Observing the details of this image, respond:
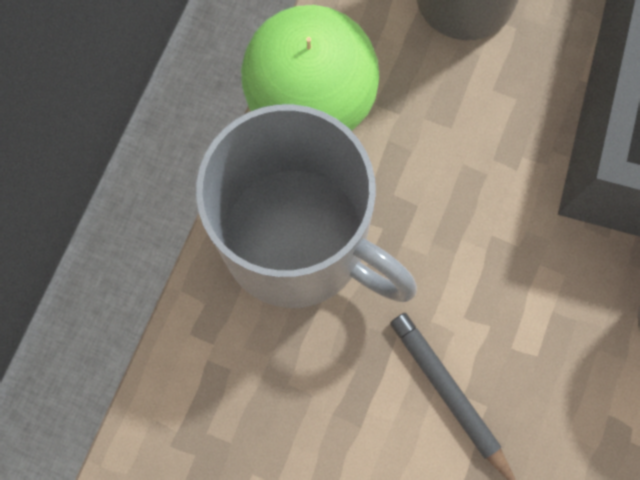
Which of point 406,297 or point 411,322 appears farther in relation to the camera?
point 411,322

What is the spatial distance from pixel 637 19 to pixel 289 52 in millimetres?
189

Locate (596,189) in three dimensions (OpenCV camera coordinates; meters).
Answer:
(0.148, -0.027, 0.448)

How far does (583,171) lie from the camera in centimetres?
46.7

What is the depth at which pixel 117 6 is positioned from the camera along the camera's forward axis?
1.12m

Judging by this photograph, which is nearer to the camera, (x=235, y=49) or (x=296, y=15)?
(x=296, y=15)

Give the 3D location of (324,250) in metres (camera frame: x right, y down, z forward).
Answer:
(0.003, 0.006, 0.497)

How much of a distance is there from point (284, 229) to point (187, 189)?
82.3cm

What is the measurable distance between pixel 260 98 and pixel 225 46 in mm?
927

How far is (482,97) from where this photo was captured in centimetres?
52.3

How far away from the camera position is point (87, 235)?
50.51 inches

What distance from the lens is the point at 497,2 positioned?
481mm

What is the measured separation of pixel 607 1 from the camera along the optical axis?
1.741 ft

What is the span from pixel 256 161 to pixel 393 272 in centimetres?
11.4

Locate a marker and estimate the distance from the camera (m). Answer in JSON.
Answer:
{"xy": [451, 393], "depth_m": 0.470}

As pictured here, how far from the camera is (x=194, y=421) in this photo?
0.48m

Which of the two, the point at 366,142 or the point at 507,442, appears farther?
the point at 366,142

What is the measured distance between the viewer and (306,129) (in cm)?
43.6
